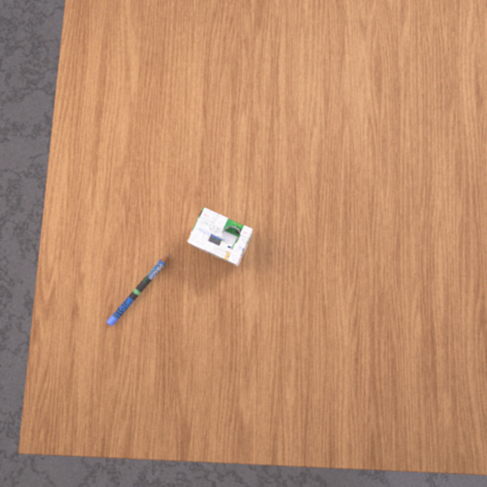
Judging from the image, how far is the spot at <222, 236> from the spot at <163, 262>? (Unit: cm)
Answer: 10
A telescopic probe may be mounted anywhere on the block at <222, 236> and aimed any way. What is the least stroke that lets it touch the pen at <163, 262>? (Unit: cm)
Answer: 4
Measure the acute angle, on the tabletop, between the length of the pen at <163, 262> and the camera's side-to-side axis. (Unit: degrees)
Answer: 50
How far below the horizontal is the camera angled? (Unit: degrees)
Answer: 83
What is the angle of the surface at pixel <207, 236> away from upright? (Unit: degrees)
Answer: 90
